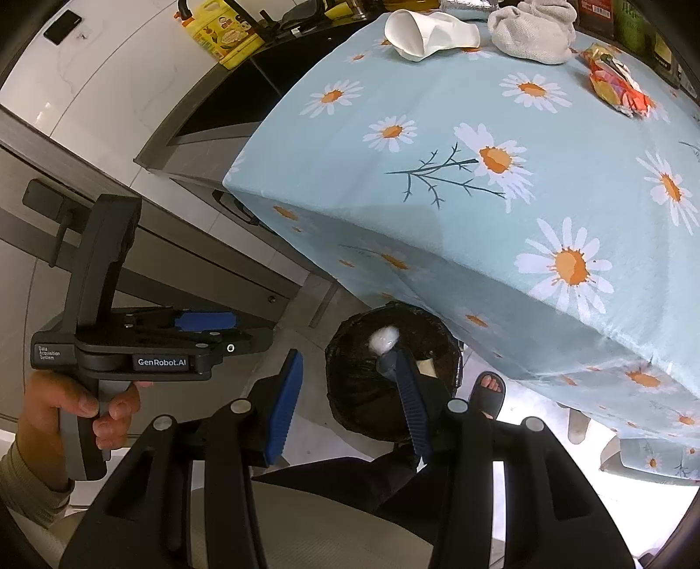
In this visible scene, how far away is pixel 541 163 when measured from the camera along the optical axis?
0.113 m

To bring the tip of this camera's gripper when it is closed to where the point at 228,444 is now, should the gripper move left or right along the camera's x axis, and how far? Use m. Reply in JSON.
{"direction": "left", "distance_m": 0.034}

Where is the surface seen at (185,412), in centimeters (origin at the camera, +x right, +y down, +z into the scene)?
(-71.9, 54.4, 95.0)

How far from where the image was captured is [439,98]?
0.158 meters

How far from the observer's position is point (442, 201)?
13.5cm

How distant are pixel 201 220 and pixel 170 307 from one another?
60.3 cm

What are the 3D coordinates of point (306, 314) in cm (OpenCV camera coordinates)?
(-17.7, 10.6, 116.3)

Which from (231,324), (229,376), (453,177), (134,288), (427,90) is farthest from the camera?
(229,376)

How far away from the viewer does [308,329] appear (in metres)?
1.139

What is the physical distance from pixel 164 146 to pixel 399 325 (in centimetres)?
68.0

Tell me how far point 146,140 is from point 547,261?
787mm

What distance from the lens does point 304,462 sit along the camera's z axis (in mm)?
978

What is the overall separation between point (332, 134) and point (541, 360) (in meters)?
0.270

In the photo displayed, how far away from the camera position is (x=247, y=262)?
3.017 feet

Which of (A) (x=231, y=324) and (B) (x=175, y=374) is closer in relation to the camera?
(B) (x=175, y=374)

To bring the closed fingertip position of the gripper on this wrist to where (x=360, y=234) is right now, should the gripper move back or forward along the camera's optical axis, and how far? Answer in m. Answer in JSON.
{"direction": "forward", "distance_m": 0.043}

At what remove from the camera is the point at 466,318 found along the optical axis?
236mm

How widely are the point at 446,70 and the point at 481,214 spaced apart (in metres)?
0.163

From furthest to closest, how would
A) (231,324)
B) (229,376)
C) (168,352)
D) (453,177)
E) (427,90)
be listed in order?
(229,376)
(231,324)
(427,90)
(453,177)
(168,352)

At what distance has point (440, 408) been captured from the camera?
8.1 centimetres

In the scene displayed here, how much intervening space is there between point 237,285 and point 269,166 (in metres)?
0.799

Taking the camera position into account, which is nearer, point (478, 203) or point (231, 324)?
point (478, 203)

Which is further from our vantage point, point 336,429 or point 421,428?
point 336,429

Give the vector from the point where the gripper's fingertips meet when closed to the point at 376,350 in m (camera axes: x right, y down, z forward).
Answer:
(0.057, 0.084, 0.402)

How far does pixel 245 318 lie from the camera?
103.9 centimetres

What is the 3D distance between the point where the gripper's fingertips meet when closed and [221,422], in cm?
7.2

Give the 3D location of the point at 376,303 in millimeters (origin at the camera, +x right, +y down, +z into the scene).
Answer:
(60, 26, 557)
